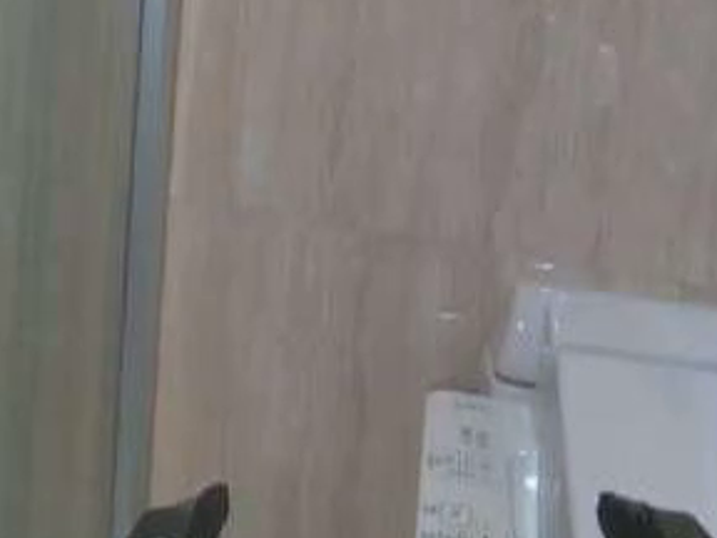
I want to know how far the surface at (553, 148) is from the camera.
A: 32.0 inches B: 64.1 inches C: 45.3 inches
A
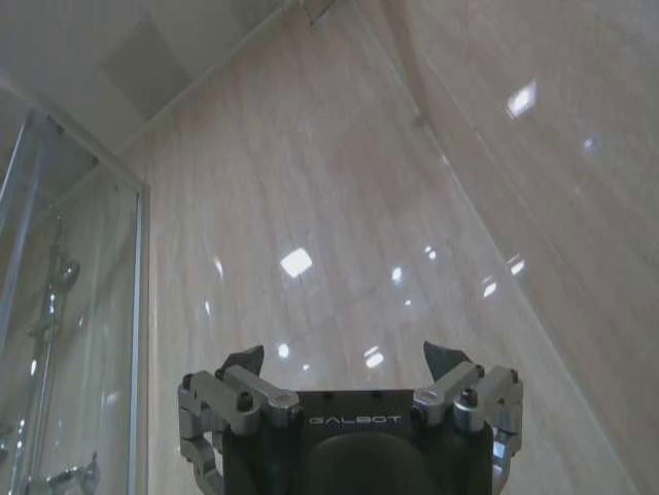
I want to know how far the surface at (150, 465) is from the camera.
A: 107.5 inches B: 51.2 inches C: 74.2 inches D: 35.4 inches
D
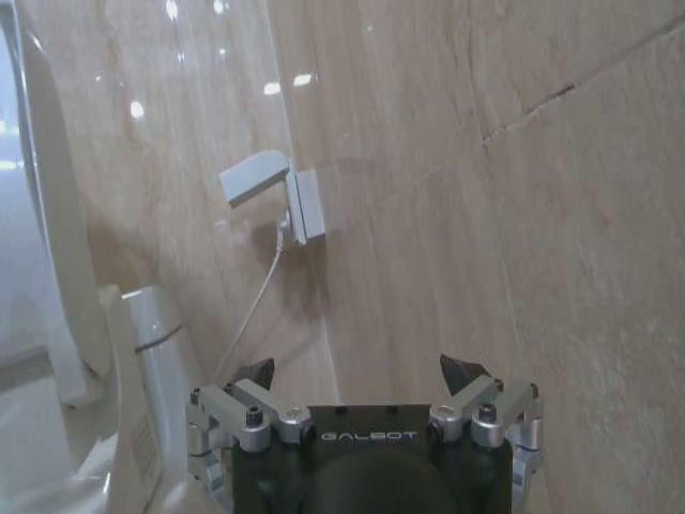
I want to know how far the surface at (520, 289) is from the camera.
A: 17.0 inches B: 4.2 inches C: 8.5 inches
C
